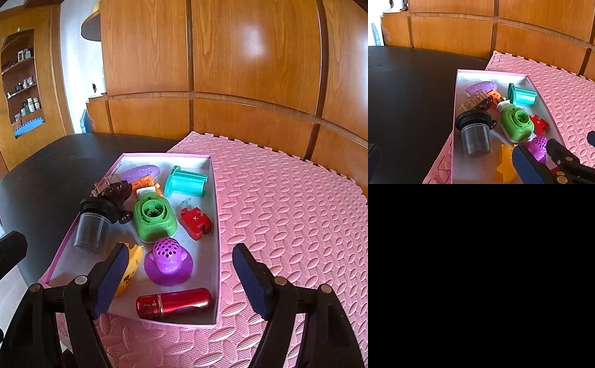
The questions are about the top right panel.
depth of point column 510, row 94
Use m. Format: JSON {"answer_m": 0.341}
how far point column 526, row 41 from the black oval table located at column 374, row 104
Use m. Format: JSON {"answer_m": 0.536}
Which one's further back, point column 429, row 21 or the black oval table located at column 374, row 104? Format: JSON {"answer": "point column 429, row 21"}
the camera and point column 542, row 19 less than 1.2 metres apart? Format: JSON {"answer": true}
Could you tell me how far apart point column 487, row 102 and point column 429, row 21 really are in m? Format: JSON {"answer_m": 0.519}
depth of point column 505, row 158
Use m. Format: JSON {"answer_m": 0.211}
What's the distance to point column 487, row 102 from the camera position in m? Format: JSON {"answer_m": 0.254}
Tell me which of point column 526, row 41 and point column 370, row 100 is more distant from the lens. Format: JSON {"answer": "point column 526, row 41"}
